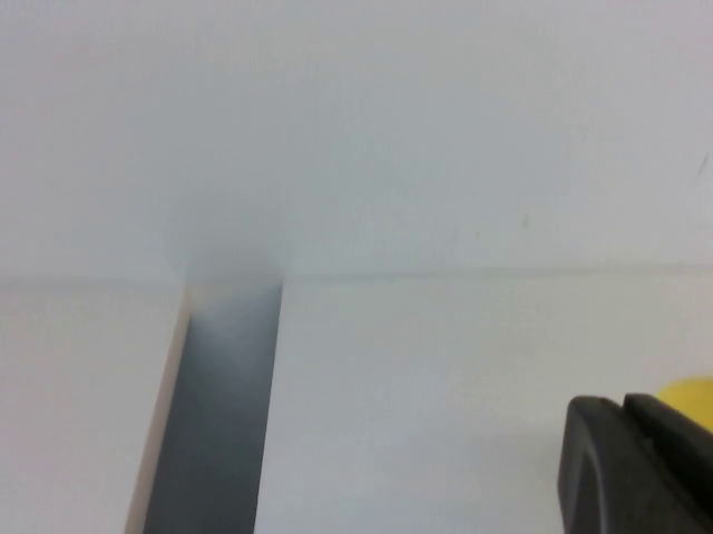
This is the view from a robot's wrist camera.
depth of the yellow cup at pixel (x=693, y=396)	33.5 cm
d(the yellow cup at pixel (x=693, y=396), the spot at pixel (x=574, y=180))	29.1 cm
farther from viewpoint the spot at pixel (x=224, y=310) vs the spot at pixel (x=375, y=508)	the spot at pixel (x=224, y=310)
the spot at pixel (x=375, y=508) to the spot at pixel (x=77, y=250) dist	37.1 cm
depth at the spot at pixel (x=404, y=376)	47.1 cm
line length the spot at pixel (x=32, y=332) to the spot at pixel (x=224, y=310)	16.4 cm
point-to-point distance the spot at pixel (x=404, y=376)–the spot at pixel (x=617, y=27)	31.8 cm
